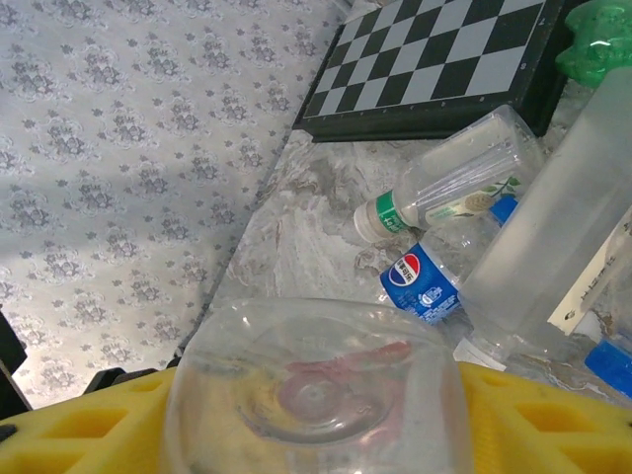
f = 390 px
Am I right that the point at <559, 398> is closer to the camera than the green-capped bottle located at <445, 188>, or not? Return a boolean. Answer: True
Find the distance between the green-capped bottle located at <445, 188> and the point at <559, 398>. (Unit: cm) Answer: Roughly 23.9 cm.
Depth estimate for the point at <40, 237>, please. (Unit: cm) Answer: Roughly 55.7 cm.
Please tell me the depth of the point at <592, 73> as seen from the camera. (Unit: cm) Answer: Roughly 25.8 cm.
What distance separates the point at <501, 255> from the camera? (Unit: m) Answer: Roughly 0.240 m.
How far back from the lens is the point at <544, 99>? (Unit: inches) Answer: Roughly 11.7 in.
